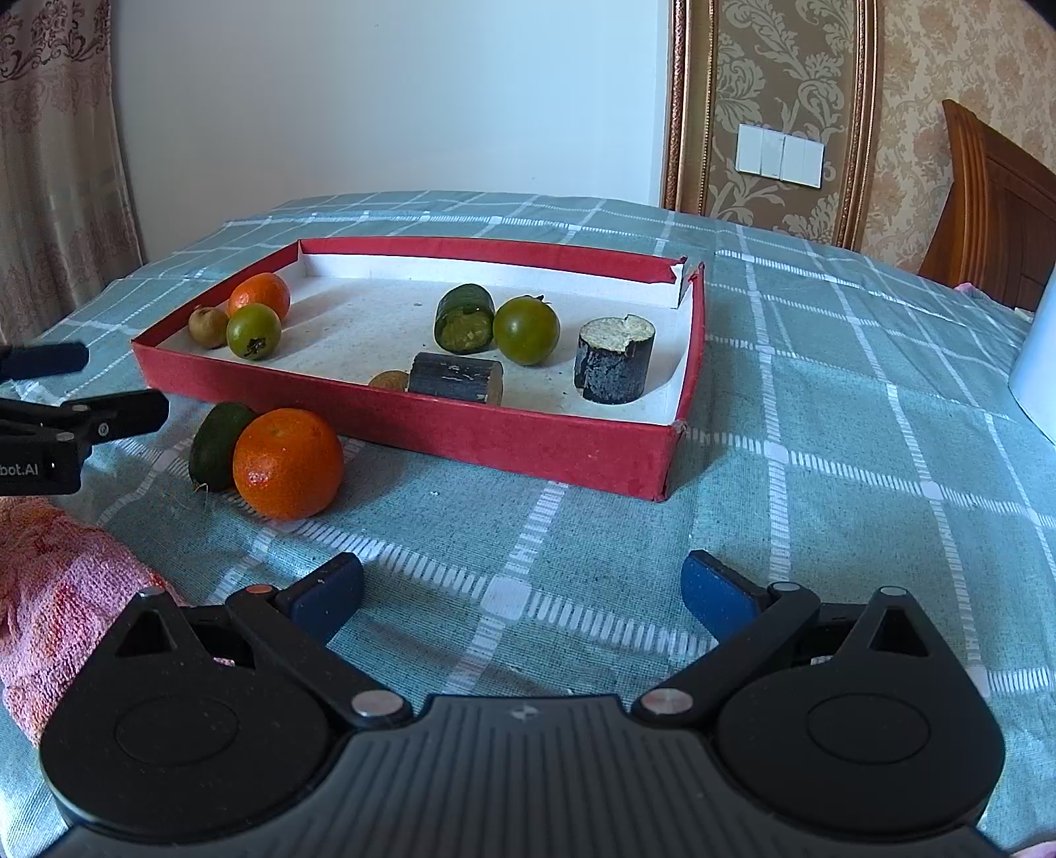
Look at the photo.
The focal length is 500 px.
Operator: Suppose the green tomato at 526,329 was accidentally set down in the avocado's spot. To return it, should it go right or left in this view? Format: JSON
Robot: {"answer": "right"}
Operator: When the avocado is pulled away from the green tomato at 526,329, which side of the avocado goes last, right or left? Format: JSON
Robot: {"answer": "right"}
